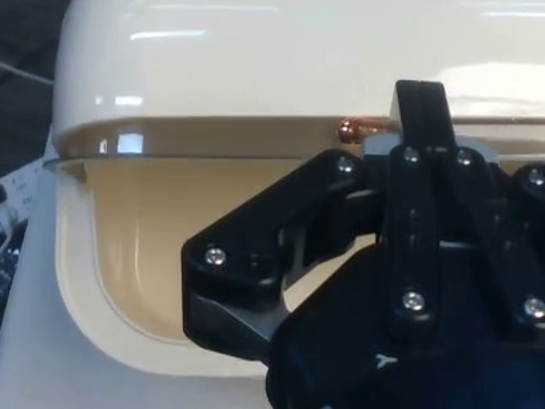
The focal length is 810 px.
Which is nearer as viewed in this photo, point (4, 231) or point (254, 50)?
point (254, 50)

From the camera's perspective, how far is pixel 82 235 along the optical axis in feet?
1.548

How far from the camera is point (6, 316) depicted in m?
0.622

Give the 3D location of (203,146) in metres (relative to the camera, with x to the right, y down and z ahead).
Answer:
(-0.030, -0.026, 0.361)

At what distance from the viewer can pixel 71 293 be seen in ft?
1.545

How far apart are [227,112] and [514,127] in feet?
0.420

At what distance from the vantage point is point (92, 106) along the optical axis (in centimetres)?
36.9

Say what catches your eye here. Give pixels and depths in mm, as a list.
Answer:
- handle (355, 124): 354 mm

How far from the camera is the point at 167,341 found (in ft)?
1.541

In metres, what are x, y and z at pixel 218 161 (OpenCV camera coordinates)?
(-0.024, -0.019, 0.364)

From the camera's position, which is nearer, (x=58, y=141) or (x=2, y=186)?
(x=58, y=141)

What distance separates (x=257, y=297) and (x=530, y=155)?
0.788 ft

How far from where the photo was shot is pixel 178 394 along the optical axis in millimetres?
606

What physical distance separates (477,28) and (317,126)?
0.089m

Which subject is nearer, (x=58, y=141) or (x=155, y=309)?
(x=58, y=141)

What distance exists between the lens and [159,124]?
36.0cm

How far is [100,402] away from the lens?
0.605 metres

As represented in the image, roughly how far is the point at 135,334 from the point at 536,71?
26.1 cm
